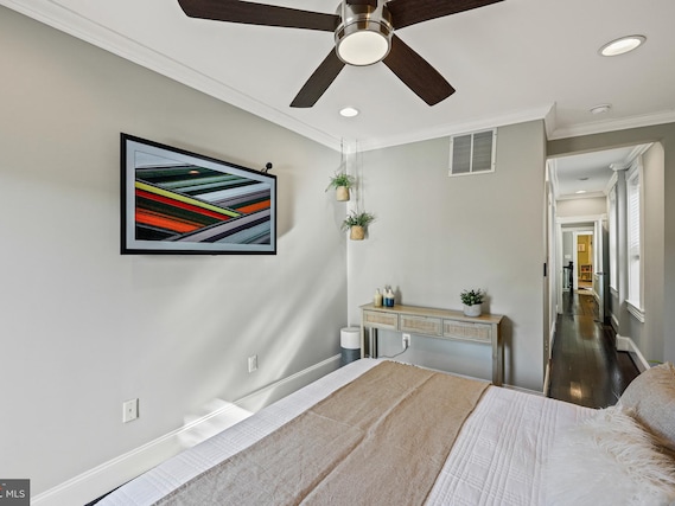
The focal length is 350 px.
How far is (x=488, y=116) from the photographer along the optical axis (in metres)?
3.01

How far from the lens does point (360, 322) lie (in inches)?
150

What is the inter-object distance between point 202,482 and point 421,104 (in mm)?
2754

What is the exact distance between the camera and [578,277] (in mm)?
12039

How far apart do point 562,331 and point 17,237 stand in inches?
268

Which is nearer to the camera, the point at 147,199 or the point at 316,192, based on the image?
the point at 147,199

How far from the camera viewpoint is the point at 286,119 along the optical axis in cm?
297

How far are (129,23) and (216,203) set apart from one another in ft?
3.47

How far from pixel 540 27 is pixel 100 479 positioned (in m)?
3.30

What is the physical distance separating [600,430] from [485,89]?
2.24 m

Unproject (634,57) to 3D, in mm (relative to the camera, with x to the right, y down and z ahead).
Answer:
(1762, -1165, 2128)

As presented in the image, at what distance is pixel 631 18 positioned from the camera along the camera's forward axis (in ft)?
5.81

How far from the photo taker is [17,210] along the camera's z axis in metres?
1.53

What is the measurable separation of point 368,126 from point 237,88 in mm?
1262

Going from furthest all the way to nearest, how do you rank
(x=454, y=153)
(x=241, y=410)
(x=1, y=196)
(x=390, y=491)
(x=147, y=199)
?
(x=454, y=153), (x=241, y=410), (x=147, y=199), (x=1, y=196), (x=390, y=491)

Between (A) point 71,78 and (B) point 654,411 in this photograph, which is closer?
(B) point 654,411

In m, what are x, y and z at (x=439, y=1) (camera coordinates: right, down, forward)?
(0.37, -0.91, 1.27)

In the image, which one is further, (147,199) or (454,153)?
(454,153)

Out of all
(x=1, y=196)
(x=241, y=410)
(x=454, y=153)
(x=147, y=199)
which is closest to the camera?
(x=1, y=196)

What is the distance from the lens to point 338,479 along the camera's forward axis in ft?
3.60

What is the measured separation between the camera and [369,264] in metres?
3.77

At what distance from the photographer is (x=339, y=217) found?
3.77 metres

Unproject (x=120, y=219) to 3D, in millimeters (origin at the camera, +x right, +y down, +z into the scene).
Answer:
(-1194, -182, 1879)
